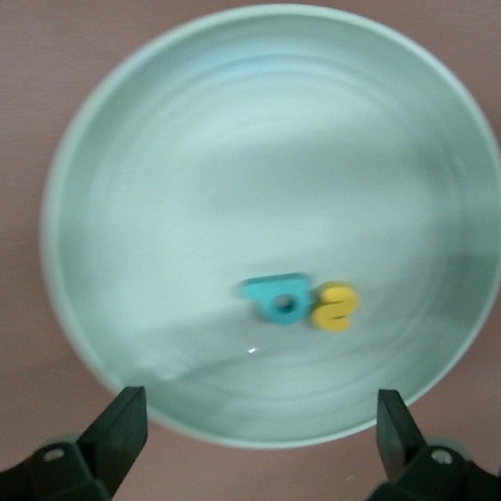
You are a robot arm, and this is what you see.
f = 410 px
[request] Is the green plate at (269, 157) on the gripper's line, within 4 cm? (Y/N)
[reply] N.
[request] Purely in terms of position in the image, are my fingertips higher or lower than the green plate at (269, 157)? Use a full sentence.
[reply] The fingertips are lower in the image.
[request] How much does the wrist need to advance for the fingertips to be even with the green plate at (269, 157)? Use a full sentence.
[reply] The remaining forward travel before the fingers are even with the green plate at (269, 157) is 29 mm.
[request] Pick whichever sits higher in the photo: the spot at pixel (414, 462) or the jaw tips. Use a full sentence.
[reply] The jaw tips are higher in the photo.
